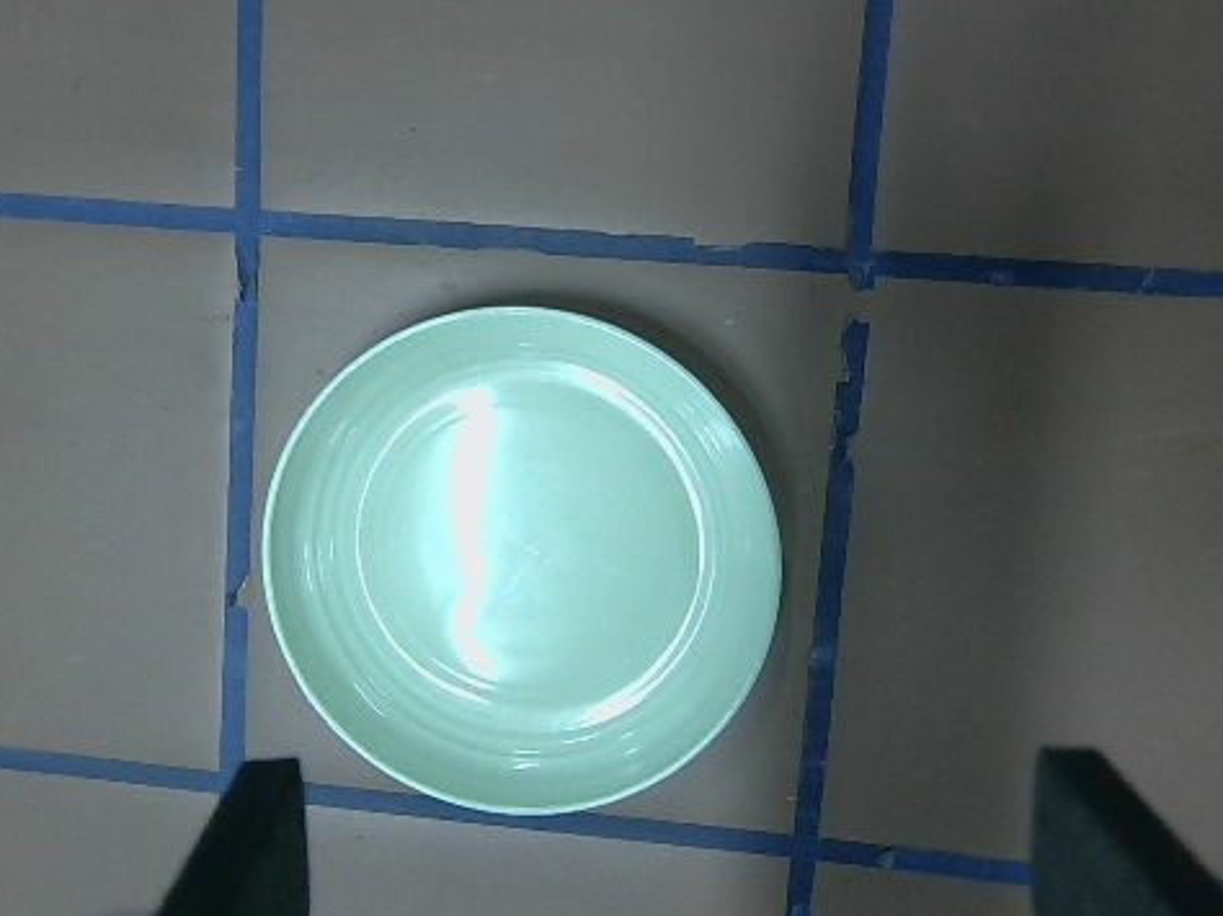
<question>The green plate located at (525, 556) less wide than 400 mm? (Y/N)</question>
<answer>Y.</answer>
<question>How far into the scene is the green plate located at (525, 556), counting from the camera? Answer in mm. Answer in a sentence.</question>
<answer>It's roughly 482 mm from the lens.</answer>
